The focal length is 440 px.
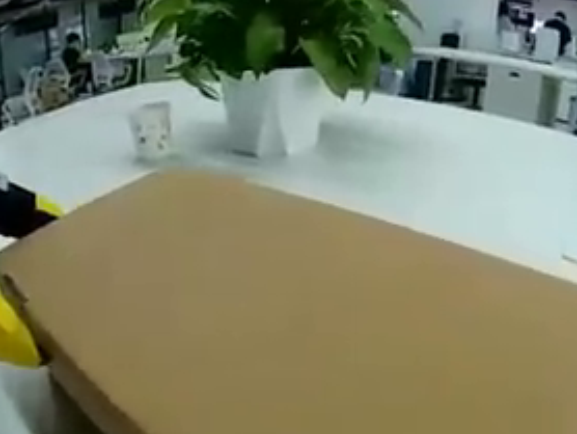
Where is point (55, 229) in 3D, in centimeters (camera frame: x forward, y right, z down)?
(22.7, -13.5, 0.3)

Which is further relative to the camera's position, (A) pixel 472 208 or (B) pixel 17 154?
(B) pixel 17 154

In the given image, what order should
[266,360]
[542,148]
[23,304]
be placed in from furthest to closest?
[542,148] > [23,304] > [266,360]

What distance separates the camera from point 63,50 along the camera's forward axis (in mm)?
5658

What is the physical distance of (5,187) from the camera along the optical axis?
23.5 cm

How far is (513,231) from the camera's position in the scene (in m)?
0.397

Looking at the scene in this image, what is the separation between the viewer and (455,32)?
15.418ft

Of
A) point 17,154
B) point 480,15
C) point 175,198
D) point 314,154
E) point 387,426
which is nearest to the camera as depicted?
point 387,426

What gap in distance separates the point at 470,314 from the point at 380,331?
32mm

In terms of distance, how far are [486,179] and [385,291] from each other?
0.441m

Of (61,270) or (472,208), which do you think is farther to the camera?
(472,208)

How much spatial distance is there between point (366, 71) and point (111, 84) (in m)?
5.923

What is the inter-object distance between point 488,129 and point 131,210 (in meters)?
0.754

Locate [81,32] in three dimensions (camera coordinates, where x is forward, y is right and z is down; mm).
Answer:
(5803, -3250, -2898)

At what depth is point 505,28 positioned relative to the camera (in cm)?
482.9

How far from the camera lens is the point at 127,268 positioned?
184 mm

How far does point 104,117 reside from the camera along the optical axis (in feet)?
3.481

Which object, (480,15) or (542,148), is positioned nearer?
(542,148)

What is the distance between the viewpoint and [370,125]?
78.1 centimetres

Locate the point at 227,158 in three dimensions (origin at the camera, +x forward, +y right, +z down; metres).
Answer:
(0.629, -0.090, -0.085)

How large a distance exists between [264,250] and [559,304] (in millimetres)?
122

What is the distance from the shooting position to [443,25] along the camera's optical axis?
15.603 ft

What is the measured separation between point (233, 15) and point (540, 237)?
448mm
